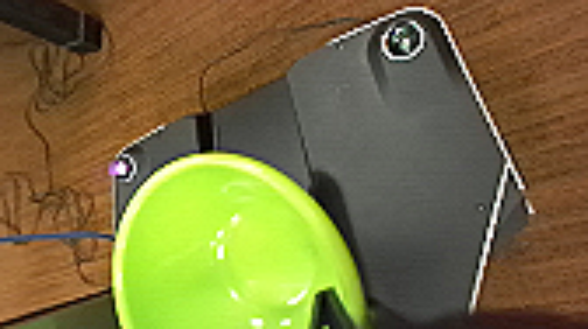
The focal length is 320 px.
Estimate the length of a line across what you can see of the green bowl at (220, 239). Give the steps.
Physical size ≈ 10.3 cm
Endpoints: (117, 239), (341, 239)
Apparent size = 341 − 117 = 224 px
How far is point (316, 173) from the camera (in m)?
0.448
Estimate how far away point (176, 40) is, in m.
0.912
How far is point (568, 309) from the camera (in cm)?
55.7
